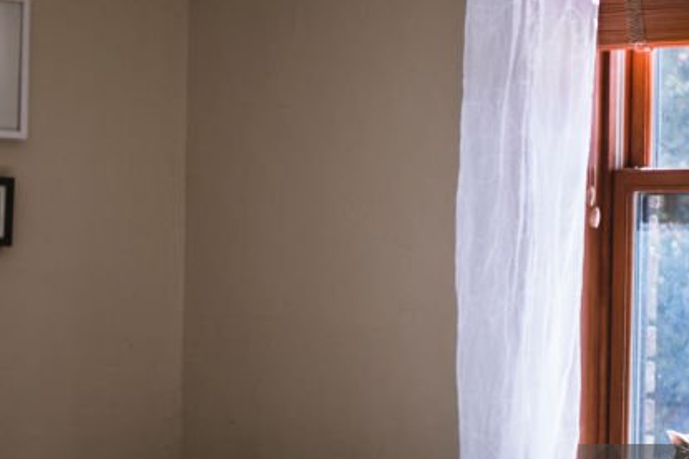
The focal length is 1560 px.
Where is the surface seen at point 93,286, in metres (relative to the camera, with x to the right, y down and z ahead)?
(-0.70, 0.16, 4.38)

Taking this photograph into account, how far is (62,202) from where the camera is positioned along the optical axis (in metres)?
4.32

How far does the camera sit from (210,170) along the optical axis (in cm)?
446

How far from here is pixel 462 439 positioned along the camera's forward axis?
3.45 meters

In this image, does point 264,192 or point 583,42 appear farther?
point 264,192

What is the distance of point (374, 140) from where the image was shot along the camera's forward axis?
13.0 feet

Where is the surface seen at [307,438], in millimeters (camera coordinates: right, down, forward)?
(-96, 548, 4089)

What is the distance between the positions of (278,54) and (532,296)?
1250 millimetres

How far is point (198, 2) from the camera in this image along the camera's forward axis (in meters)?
4.54

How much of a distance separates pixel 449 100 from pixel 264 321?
2.90 ft

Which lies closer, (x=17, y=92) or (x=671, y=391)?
(x=671, y=391)

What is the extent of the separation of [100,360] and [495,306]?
1412mm

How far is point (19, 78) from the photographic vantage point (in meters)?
4.23

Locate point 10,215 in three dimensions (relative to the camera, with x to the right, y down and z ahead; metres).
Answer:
(-0.89, -0.04, 4.22)

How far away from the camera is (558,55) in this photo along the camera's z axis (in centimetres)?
335

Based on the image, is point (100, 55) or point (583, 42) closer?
point (583, 42)

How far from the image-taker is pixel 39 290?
4.28 meters

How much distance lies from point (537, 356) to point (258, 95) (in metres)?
1.34

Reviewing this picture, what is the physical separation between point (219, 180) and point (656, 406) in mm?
1539

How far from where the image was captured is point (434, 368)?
3.76m

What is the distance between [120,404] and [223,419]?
11.7 inches
